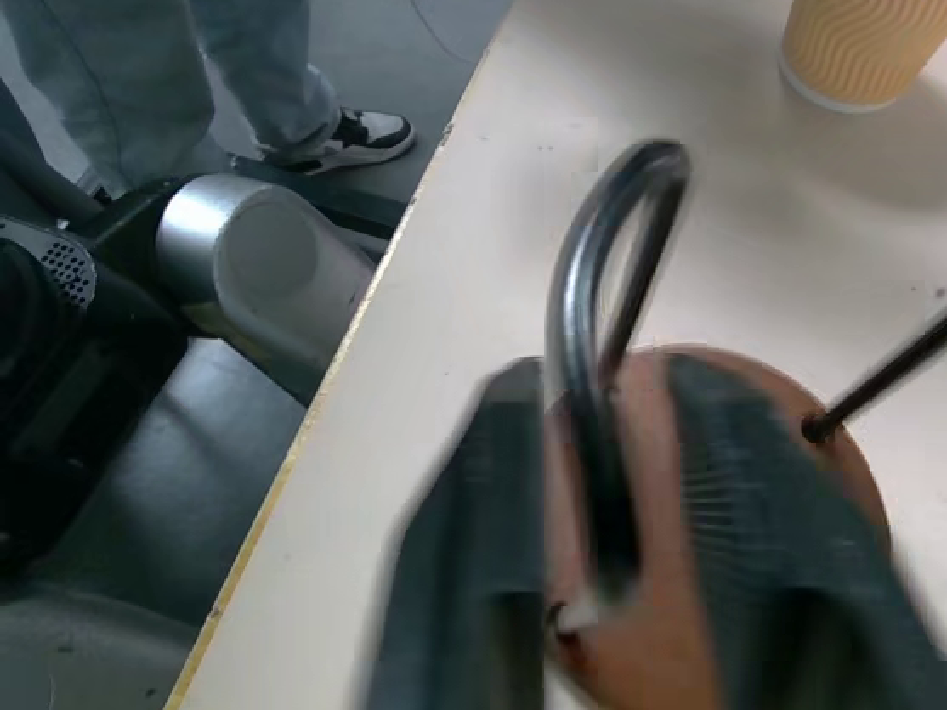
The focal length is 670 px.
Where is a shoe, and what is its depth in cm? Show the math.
Pixel: (368, 138)
Edge pixels: (340, 117), (348, 167)
Apparent span = sqrt((348 - 340)**2 + (167 - 117)**2) = 51 px
Actual span ~ 7.8 cm
Distance from the camera = focal length * actual span / apparent span = 670 * 7.8 / 51 = 102.5 cm
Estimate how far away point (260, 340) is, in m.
0.39
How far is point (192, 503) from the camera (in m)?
0.92
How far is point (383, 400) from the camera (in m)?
0.21
